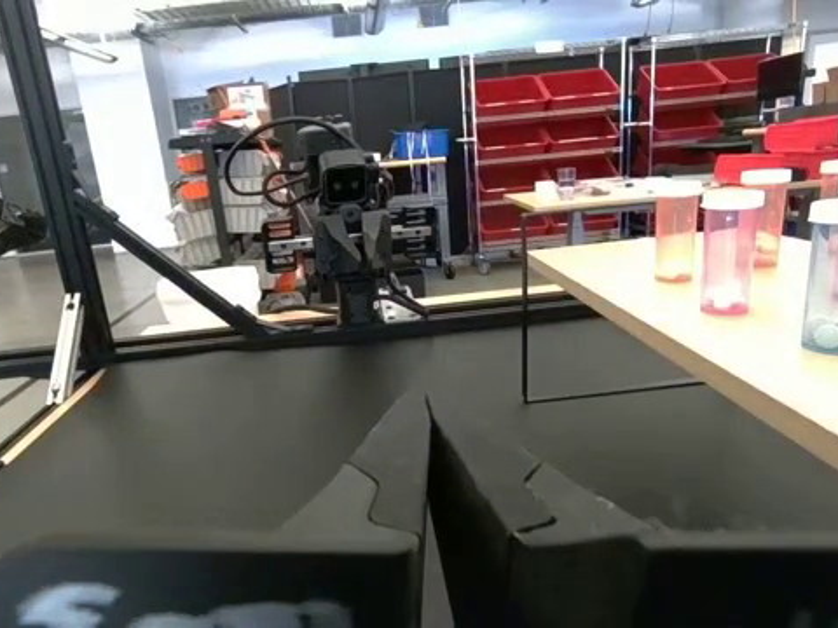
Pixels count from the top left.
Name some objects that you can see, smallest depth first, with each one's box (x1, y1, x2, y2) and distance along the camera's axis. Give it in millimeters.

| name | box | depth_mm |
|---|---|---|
| clear drinking glass | [700, 188, 765, 316] | 277 |
| clear drinking glass | [655, 181, 702, 283] | 344 |
| clear drinking glass | [740, 169, 793, 267] | 356 |
| red storage bin | [714, 154, 789, 185] | 2594 |
| black monitor | [758, 52, 807, 101] | 4005 |
| red storage bin | [707, 54, 775, 92] | 4364 |
| red storage bin | [637, 61, 726, 101] | 4402 |
| red storage bin | [538, 68, 620, 110] | 4406 |
| red storage bin | [475, 75, 548, 117] | 4419 |
| red storage bin | [653, 108, 723, 143] | 4453 |
| red storage bin | [546, 117, 618, 152] | 4473 |
| red storage bin | [478, 124, 550, 160] | 4482 |
| red storage bin | [478, 166, 552, 201] | 4561 |
| red storage bin | [480, 206, 548, 242] | 4618 |

